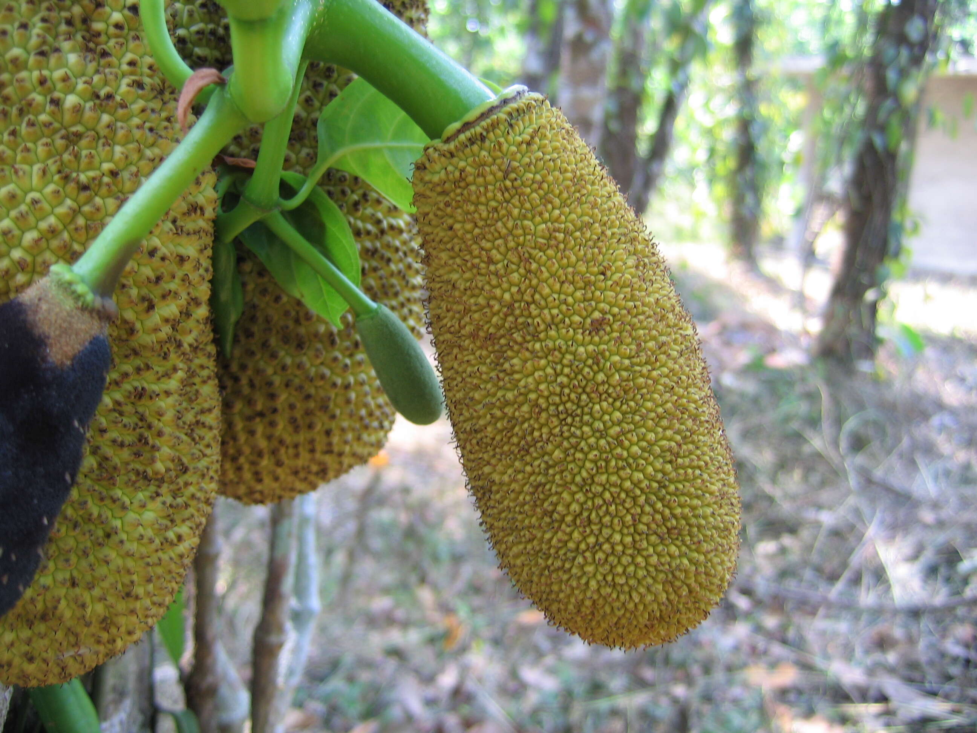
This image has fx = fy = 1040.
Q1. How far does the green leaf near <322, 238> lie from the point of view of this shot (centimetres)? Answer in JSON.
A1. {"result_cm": 47.3}

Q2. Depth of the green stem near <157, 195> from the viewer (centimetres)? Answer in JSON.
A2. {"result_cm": 36.3}

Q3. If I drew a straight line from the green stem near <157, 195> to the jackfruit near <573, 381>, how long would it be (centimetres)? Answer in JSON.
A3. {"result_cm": 17.4}

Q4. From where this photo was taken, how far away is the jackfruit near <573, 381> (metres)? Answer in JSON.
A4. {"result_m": 0.421}

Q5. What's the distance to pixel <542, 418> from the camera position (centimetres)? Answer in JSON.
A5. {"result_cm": 42.5}

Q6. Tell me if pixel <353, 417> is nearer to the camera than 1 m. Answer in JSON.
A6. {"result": true}

